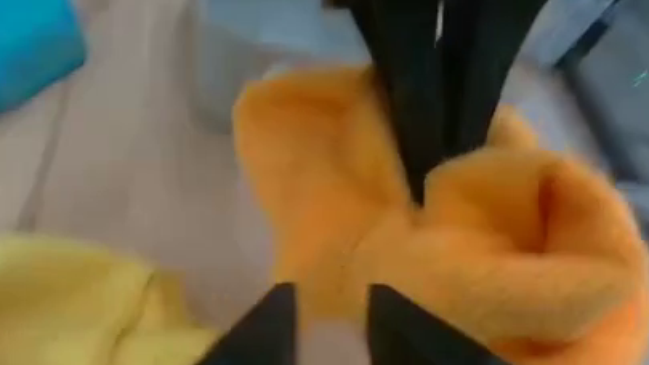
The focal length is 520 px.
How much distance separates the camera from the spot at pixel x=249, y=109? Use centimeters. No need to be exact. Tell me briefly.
The depth of the spot at pixel x=249, y=109 is 18 centimeters.
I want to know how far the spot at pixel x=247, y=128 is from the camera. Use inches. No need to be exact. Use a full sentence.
Relative to the camera, the spot at pixel x=247, y=128 sits at a depth of 7 inches.
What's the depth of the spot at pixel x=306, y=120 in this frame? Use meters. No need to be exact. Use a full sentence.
Along the camera's viewing axis, the spot at pixel x=306, y=120 is 0.18 meters out.
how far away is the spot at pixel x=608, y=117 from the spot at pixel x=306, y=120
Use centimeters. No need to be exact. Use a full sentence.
The spot at pixel x=306, y=120 and the spot at pixel x=608, y=117 sit about 47 centimeters from each other.
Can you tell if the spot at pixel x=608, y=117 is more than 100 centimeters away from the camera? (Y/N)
N
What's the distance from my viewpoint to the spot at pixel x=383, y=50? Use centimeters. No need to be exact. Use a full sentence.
From the viewpoint of this photo, the spot at pixel x=383, y=50 is 15 centimeters away.
